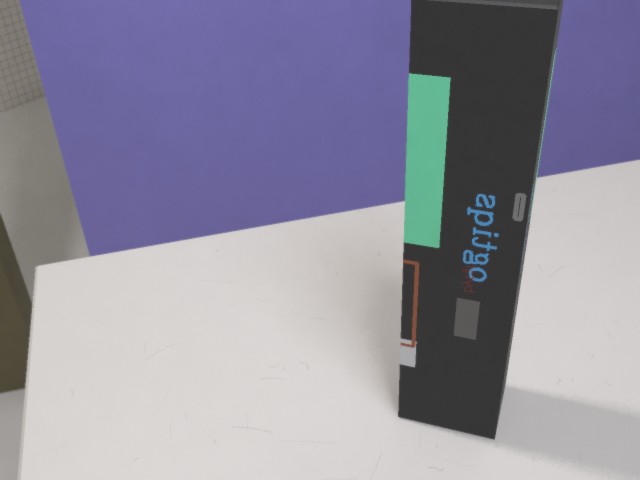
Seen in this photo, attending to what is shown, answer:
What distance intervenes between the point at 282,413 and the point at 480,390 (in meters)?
0.091

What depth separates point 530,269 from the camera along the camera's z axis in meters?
0.421

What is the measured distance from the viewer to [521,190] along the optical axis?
0.253 metres

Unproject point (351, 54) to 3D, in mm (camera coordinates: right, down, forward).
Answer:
(31, -180, 732)

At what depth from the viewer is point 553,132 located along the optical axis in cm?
84.7

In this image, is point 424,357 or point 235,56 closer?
point 424,357

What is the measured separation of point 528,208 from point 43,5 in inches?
20.55

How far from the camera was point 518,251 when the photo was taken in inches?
10.52

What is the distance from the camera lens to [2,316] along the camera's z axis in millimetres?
1407

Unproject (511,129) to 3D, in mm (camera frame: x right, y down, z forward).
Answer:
(61, -35, 241)

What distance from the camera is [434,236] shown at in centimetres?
27.5

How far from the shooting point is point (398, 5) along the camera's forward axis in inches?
28.16

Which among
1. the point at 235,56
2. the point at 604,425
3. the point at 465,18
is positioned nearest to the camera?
the point at 465,18

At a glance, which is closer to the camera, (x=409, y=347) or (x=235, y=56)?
(x=409, y=347)

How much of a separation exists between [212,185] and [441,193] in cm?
53.6

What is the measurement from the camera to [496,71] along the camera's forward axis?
0.232 m

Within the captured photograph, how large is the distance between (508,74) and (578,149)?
68.4 cm

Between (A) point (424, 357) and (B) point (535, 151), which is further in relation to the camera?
(A) point (424, 357)

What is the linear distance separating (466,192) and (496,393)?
0.097 metres

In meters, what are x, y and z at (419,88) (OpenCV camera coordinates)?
(0.032, -0.049, 0.244)

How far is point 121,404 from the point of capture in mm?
353

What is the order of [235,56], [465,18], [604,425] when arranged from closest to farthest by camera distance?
[465,18], [604,425], [235,56]

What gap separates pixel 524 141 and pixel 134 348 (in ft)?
0.754
